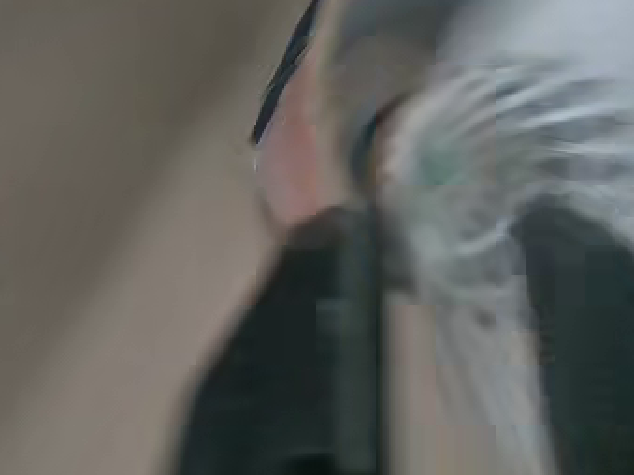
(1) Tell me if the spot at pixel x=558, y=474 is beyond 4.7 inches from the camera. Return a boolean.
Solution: false
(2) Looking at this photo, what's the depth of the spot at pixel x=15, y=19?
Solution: 8.5 inches
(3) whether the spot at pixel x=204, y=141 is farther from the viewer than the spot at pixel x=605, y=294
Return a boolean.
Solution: true
